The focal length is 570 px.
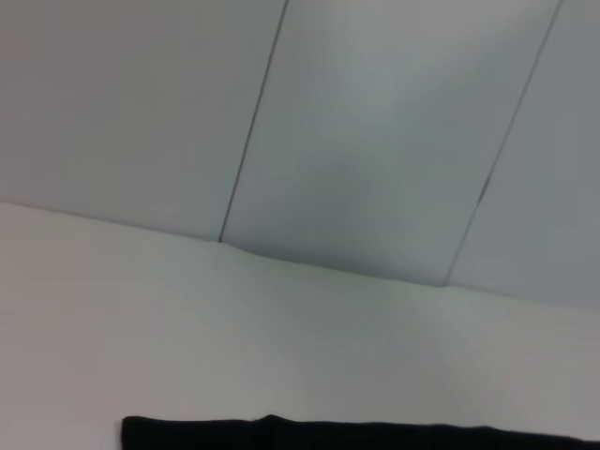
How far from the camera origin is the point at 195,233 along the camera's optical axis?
80.9 centimetres

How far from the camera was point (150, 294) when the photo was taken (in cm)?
61.3

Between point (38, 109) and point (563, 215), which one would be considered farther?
point (563, 215)

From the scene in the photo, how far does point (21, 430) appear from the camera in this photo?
1.248 feet

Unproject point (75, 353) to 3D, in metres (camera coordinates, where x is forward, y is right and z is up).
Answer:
(0.477, -0.181, -0.104)

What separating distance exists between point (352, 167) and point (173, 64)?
28.9cm

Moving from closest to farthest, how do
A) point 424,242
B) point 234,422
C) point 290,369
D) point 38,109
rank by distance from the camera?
point 234,422 → point 290,369 → point 38,109 → point 424,242

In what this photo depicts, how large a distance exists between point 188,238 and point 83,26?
29.9 cm

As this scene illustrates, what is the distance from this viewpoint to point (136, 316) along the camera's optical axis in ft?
1.845

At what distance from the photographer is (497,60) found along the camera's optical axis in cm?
83.9

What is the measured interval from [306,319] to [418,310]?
208 millimetres

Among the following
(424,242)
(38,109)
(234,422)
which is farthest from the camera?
(424,242)

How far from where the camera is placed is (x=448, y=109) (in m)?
0.847

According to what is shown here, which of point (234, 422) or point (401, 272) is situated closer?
point (234, 422)

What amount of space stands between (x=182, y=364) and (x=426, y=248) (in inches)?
20.51

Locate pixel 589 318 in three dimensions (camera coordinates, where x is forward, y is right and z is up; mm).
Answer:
(1003, 514, -157)

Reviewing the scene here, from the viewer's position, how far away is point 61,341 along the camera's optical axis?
0.487 meters

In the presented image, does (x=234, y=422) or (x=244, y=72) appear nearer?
(x=234, y=422)

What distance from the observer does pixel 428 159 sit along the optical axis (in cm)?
86.6

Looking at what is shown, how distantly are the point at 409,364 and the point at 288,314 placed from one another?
0.480 feet

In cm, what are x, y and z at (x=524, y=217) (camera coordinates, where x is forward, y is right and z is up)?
(94.2, 37.8, 1.8)

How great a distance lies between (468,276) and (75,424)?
710 mm

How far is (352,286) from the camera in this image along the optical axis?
0.815 m
